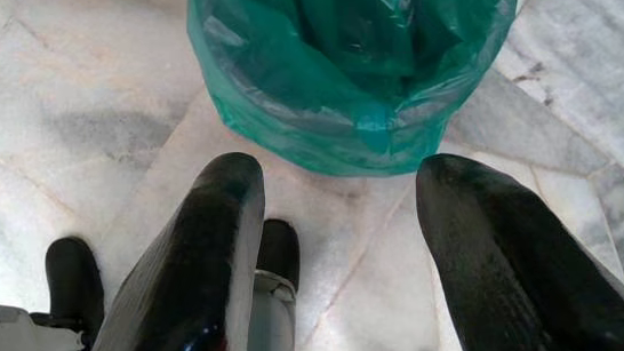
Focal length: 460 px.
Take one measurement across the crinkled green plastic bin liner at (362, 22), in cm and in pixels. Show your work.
Physical size ≈ 28.1 cm
Edge pixels: (188, 22), (512, 22)
Size in pixels = 512 − 188 = 324 px
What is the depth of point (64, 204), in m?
0.67
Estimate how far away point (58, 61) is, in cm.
69.1
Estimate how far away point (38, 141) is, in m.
0.68
